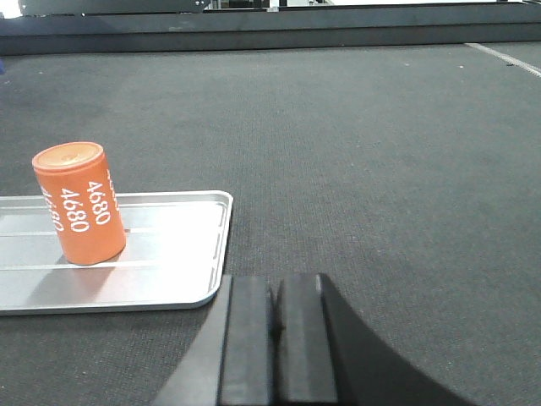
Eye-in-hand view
direct distance the capacitor located at (79,204)–the tray located at (168,263) (centimeters) = 7.5
the capacitor located at (79,204) estimated length (centimeters) = 9.0
the tray located at (168,263) depth estimate (centimeters) = 31.2
